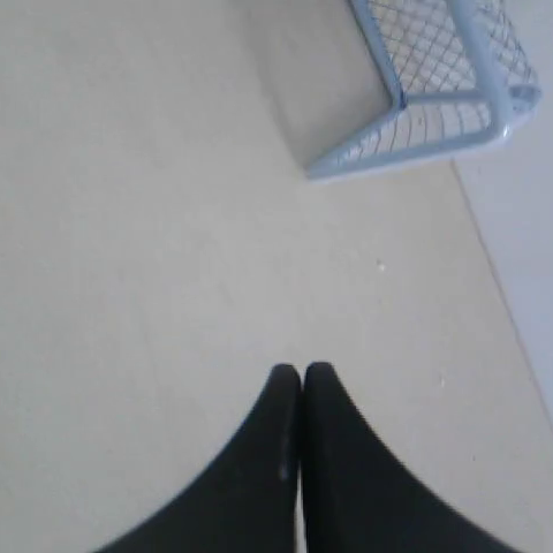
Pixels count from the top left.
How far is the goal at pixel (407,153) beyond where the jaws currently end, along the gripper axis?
5.2 in
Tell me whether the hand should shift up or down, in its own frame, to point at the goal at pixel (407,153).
up
